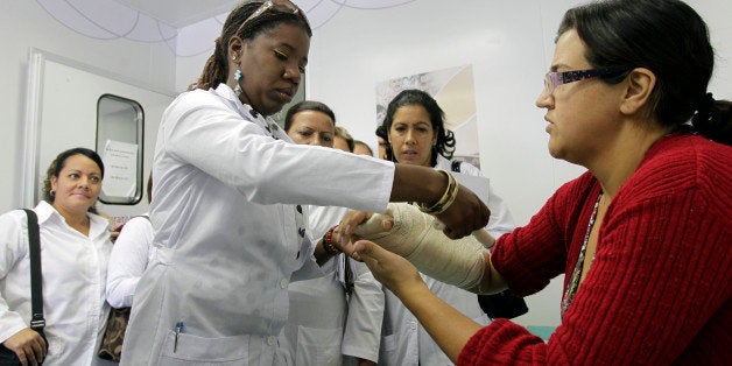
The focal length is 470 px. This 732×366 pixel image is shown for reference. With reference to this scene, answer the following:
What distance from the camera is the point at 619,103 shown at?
808 mm

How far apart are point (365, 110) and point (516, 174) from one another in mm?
1035

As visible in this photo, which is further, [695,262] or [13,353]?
[13,353]

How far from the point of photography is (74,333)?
2.18 metres

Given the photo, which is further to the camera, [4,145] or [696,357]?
[4,145]

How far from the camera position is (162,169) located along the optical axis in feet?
3.56

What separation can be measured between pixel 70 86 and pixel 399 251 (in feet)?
9.77

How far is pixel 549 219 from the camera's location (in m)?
1.10

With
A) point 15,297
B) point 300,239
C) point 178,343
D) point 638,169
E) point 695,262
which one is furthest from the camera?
point 15,297

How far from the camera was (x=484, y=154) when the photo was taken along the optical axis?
2637 millimetres

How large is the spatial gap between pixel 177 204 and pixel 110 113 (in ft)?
9.20

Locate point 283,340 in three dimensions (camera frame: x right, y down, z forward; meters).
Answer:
(-0.29, 0.56, 1.67)

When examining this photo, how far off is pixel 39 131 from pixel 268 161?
282 centimetres

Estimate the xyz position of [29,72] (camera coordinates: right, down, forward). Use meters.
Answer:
(-2.08, -0.68, 2.92)

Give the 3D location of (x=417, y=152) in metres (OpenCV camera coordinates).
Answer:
(0.23, -0.14, 2.12)

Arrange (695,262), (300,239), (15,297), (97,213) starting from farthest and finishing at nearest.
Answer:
(97,213) → (15,297) → (300,239) → (695,262)

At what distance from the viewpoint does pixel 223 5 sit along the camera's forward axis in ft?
11.8

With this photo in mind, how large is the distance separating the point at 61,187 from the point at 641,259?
2703 millimetres

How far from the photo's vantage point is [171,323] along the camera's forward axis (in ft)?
3.53

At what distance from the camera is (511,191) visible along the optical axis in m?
2.56

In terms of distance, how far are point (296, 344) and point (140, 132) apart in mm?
2593

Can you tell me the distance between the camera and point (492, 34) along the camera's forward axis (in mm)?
2645

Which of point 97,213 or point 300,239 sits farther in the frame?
point 97,213
